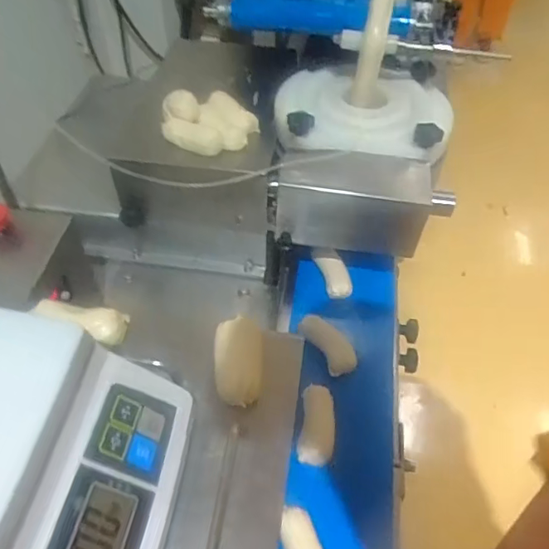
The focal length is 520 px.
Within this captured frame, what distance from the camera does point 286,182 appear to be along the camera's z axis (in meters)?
0.660

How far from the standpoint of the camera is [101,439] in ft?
1.194

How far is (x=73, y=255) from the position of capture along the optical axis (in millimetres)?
726

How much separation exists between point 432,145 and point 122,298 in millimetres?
535

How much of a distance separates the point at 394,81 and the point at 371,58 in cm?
7.9

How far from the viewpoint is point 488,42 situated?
97.41 inches

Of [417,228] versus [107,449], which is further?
[417,228]

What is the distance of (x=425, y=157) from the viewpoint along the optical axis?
2.353 feet

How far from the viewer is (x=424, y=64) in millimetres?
852

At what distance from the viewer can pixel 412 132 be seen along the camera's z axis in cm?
73.8

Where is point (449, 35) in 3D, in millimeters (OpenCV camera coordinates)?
(259, -353, 760)

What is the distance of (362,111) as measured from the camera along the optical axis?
2.451 ft

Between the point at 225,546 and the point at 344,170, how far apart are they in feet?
1.540

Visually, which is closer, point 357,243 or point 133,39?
point 357,243

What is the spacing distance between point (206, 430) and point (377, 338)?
1.392ft

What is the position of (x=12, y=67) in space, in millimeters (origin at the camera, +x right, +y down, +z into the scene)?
(-889, -700, 1744)

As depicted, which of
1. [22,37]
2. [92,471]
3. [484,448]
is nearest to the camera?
[92,471]

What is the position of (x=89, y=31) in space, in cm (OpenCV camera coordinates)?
(-56.8, -74.7, 158.7)

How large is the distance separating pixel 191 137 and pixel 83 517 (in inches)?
19.56

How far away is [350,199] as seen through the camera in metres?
0.662

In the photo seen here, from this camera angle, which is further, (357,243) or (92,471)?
(357,243)

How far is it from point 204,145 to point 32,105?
1.519 metres

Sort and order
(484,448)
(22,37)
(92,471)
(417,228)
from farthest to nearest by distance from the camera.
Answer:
(22,37) > (484,448) > (417,228) > (92,471)
